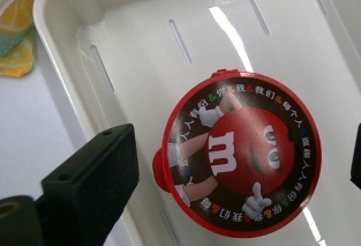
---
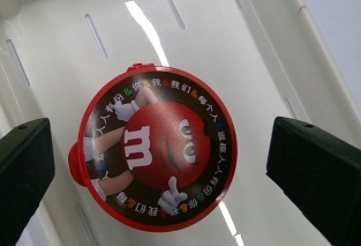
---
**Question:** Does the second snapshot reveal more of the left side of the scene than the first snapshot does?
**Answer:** No

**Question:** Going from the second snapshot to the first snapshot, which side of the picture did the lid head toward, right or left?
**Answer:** Right

